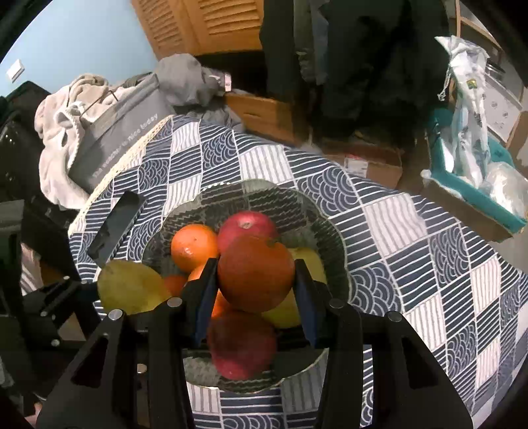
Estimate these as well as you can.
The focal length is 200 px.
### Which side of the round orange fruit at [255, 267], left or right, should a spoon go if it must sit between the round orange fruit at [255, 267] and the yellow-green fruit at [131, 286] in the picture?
Left.

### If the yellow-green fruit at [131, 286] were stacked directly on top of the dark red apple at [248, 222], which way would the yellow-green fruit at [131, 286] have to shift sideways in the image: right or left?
Right.

